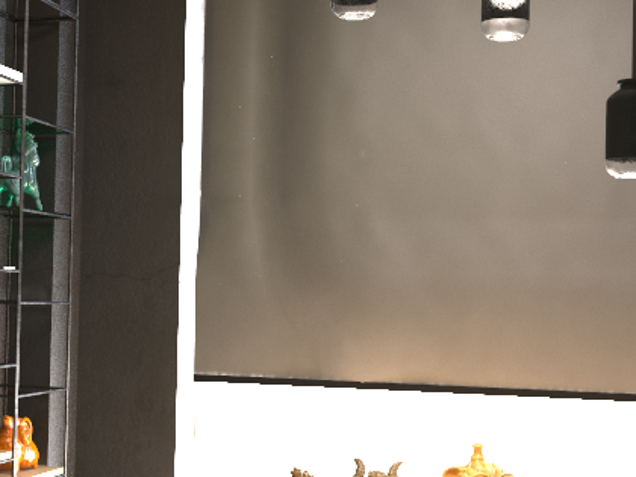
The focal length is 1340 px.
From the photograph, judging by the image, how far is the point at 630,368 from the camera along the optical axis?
16.7 ft

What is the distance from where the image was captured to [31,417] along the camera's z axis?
206 inches

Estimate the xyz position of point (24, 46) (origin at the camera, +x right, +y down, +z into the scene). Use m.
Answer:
(-1.05, -0.69, 4.73)

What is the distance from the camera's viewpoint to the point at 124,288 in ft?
18.0

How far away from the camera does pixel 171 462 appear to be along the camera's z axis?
17.8ft

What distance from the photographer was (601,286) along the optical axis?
5.12m

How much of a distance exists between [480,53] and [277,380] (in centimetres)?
149

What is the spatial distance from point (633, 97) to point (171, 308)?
262 cm

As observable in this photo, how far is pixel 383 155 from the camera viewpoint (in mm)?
5296

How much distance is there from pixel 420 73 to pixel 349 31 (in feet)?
1.07

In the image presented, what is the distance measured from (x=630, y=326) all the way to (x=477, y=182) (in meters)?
0.77

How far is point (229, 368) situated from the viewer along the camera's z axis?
5.39 m

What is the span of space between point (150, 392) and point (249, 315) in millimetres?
524

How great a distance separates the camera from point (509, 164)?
5217 millimetres

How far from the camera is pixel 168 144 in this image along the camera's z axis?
548cm

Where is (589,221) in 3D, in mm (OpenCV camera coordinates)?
(996, -60, 5150)

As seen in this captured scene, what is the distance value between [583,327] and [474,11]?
127 centimetres

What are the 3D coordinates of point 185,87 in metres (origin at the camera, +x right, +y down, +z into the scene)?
(-0.54, -0.62, 5.49)
